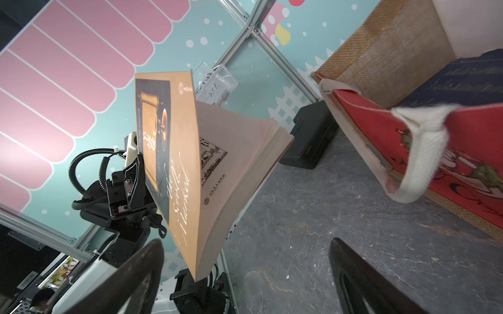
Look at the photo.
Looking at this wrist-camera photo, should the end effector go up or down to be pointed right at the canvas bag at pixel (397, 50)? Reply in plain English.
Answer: Shift up.
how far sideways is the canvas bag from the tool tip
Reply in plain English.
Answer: Close to 21.6 centimetres right.
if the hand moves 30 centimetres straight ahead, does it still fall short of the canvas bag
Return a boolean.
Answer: False
